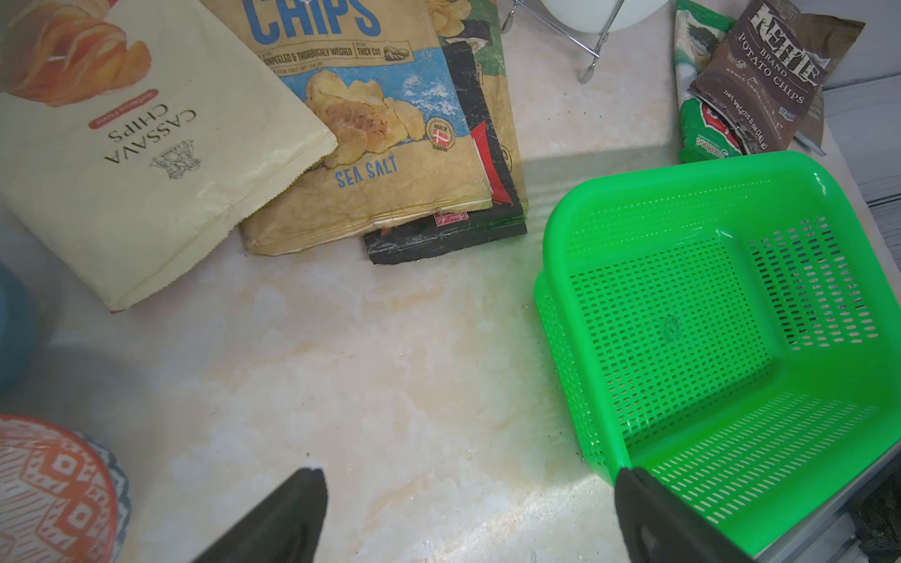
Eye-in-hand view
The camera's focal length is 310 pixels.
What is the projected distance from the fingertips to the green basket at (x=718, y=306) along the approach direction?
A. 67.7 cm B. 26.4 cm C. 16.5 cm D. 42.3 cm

B

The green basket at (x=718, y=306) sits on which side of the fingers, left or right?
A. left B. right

B

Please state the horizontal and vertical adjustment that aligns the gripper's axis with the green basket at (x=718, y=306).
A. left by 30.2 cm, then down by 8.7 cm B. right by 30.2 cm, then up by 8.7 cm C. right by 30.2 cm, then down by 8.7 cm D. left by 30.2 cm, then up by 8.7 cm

C

